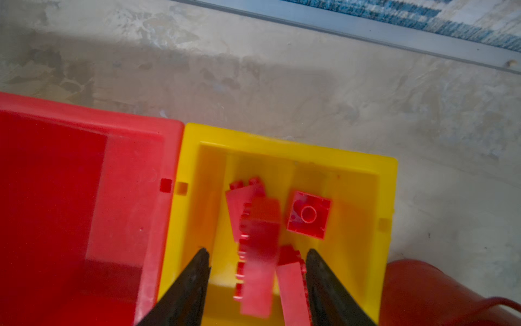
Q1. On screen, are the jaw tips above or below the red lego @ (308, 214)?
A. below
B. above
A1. A. below

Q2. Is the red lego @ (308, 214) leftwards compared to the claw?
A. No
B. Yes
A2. A. No

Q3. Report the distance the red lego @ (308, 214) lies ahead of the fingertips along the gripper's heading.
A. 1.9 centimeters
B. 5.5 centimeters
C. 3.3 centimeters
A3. B. 5.5 centimeters

